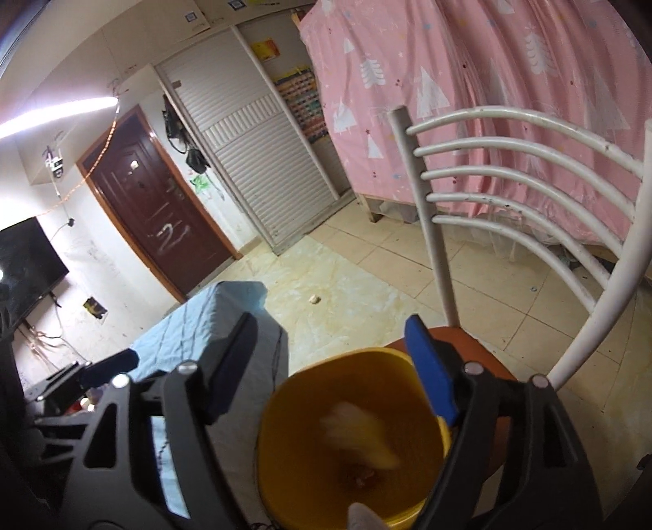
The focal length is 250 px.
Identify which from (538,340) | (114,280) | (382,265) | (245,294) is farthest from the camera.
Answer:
(114,280)

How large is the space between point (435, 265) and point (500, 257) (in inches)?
29.66

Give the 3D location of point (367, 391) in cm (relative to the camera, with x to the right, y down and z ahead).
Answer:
(5.4, 19.8, 32.9)

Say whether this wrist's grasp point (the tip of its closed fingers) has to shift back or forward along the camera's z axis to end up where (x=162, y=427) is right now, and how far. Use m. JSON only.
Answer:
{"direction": "forward", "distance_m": 0.036}

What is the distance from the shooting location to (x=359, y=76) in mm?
1054

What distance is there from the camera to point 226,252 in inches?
100.67

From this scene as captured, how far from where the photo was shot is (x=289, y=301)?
5.174 feet

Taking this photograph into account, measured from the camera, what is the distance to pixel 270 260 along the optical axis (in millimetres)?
2182

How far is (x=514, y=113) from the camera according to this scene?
0.158 m

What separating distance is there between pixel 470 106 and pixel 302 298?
53.72 inches

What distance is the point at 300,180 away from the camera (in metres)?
2.062

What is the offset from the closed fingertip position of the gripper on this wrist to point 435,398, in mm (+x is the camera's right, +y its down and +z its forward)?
(35, 13, -57)

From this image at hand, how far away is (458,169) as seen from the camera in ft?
0.910

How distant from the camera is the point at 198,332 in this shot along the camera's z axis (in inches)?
10.76

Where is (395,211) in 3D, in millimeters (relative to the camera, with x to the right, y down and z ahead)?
(440, -307, 1631)

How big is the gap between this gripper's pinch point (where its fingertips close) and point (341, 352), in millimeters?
1042

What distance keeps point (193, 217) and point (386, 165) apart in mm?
1989

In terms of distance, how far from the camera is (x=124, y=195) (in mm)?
1867

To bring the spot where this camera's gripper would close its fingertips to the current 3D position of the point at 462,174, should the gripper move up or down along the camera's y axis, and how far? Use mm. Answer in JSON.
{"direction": "up", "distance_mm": 142}

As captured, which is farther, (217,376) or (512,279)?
(512,279)

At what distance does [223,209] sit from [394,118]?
7.930 ft

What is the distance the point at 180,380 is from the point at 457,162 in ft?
3.603

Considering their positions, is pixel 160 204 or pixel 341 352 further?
pixel 160 204

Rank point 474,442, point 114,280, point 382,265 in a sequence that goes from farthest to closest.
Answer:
point 114,280 → point 382,265 → point 474,442

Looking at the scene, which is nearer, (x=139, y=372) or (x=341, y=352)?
(x=139, y=372)

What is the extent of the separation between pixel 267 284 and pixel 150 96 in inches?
88.36

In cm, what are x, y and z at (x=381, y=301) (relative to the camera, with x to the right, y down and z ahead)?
(25.4, 21.7, 121.3)
